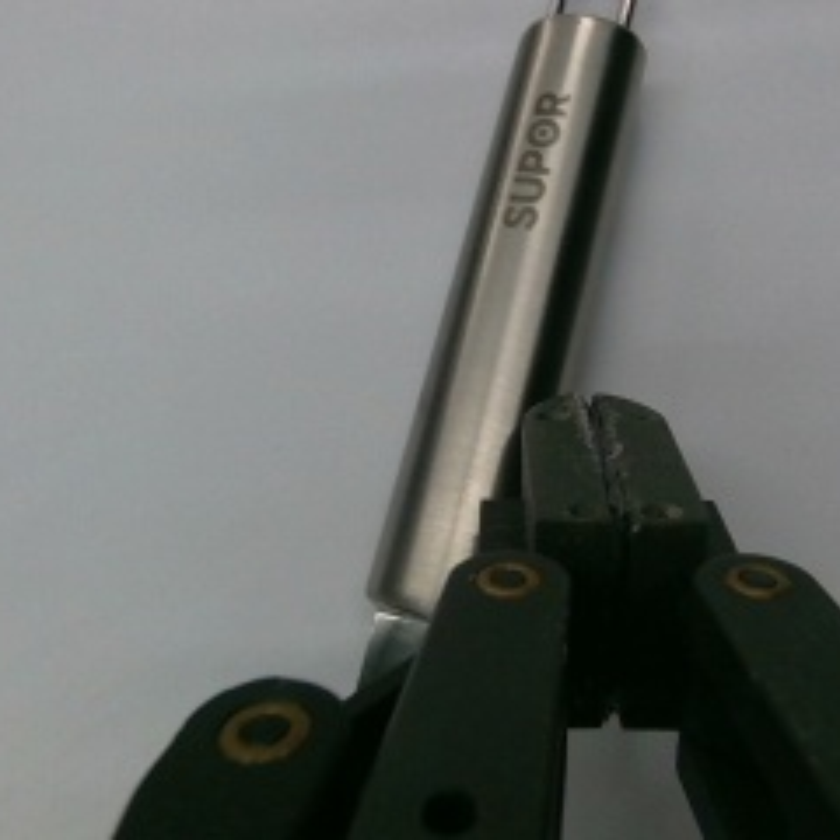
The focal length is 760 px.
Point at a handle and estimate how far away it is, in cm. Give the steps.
Position in the image: (519, 299)
Opposite edges: (449, 289), (577, 325)
Apparent size = sqrt((577 - 449)**2 + (325 - 289)**2) = 133 px
Physical size ~ 2.0 cm
Depth = focal length * physical size / apparent size = 760 * 2.0 / 133 = 11.4 cm
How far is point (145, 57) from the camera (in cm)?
15.3
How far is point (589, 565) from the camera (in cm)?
7.6
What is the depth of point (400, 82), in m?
0.14
